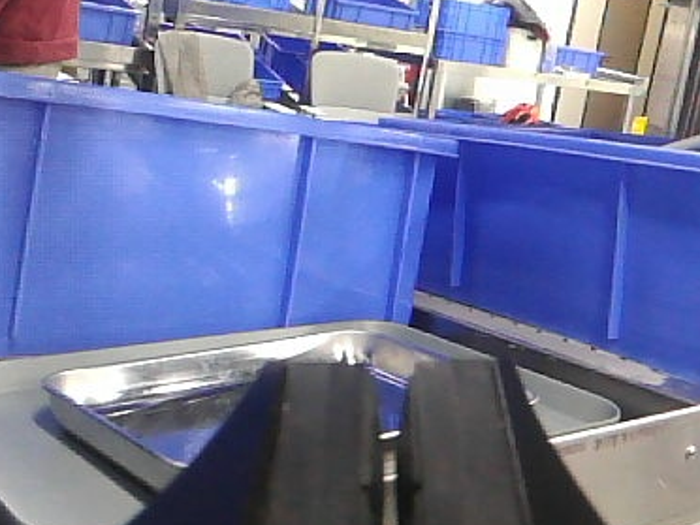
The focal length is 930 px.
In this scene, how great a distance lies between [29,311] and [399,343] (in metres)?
0.26

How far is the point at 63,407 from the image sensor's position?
51.6 cm

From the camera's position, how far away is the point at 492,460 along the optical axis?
0.09 metres

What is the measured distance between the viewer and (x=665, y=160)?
70.7 cm

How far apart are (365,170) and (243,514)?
674mm

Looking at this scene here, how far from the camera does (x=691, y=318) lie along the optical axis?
0.71 meters

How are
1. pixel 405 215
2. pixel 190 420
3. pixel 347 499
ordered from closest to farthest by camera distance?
pixel 347 499, pixel 190 420, pixel 405 215

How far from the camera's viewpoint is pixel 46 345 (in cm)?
61.1

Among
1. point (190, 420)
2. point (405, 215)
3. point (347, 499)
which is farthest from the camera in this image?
point (405, 215)

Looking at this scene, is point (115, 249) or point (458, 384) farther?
point (115, 249)

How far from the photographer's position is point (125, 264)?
634 mm

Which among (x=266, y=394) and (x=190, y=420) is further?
(x=190, y=420)

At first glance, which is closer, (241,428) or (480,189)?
(241,428)

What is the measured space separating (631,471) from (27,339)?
37.4cm

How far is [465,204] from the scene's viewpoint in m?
0.88

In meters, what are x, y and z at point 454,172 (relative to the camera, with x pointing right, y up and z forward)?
(0.100, 0.086, 0.886)

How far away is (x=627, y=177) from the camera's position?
2.410ft

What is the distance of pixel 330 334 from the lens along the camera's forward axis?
0.71 metres

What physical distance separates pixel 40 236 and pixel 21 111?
3.14 inches

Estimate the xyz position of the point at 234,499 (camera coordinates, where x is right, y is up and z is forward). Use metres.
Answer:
(-0.010, -0.021, 0.089)

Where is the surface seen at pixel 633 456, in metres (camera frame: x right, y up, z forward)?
(0.162, -0.110, 0.549)

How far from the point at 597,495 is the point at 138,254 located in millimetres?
327

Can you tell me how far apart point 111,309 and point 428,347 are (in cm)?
22.9
